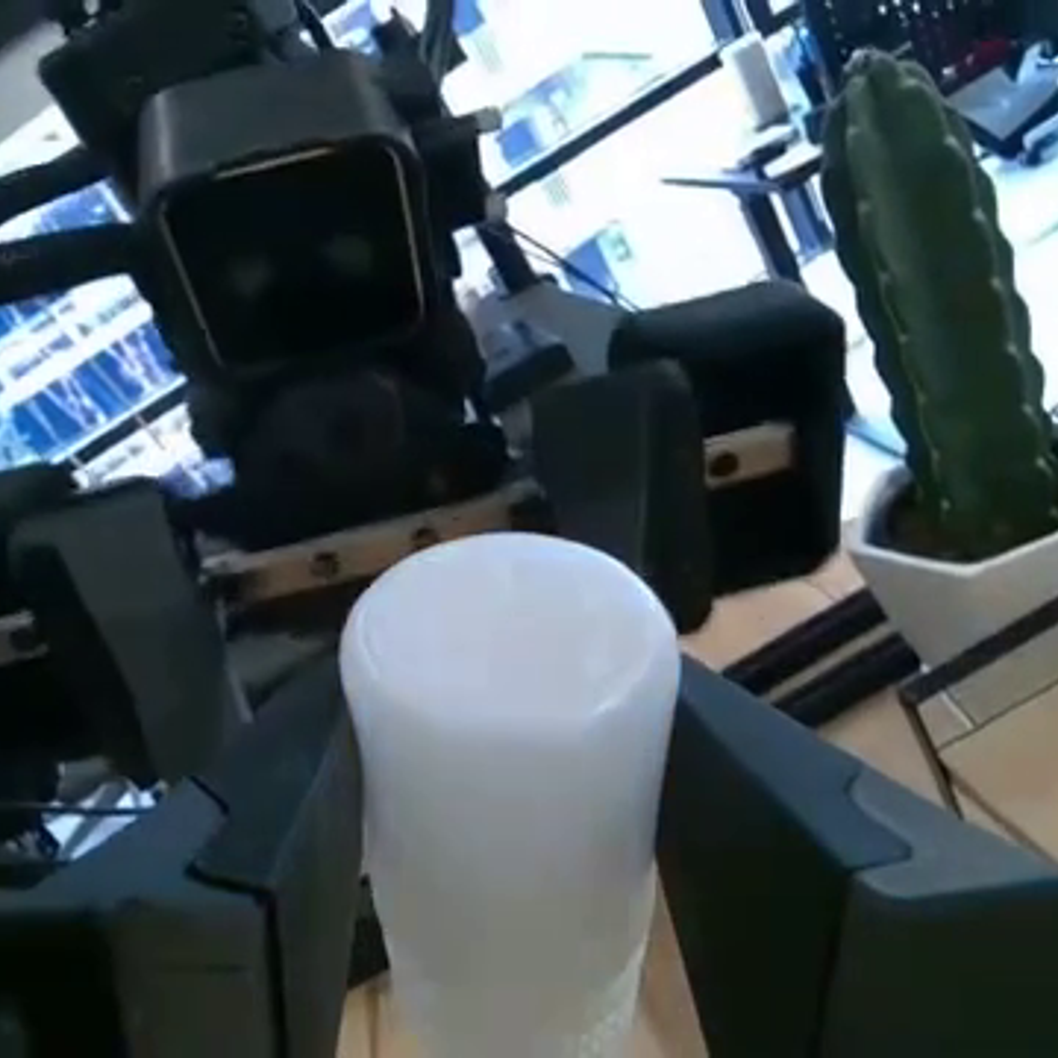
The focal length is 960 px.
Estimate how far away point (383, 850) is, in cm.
9.5
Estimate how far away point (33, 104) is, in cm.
316.1
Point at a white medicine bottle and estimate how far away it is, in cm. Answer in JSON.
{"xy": [515, 733], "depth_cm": 8.2}
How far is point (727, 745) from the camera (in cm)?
8.0
